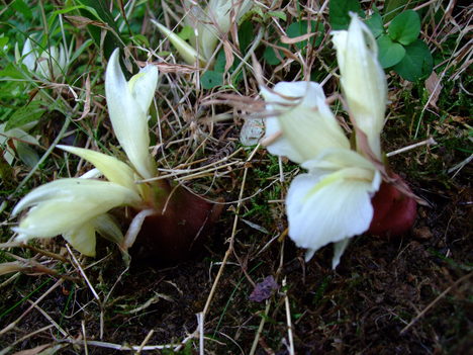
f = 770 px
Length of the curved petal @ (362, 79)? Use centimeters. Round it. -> 5cm
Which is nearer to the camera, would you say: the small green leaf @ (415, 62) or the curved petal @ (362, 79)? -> the curved petal
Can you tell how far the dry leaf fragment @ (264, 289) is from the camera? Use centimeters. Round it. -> 30cm
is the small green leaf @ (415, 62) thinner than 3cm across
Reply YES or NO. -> YES
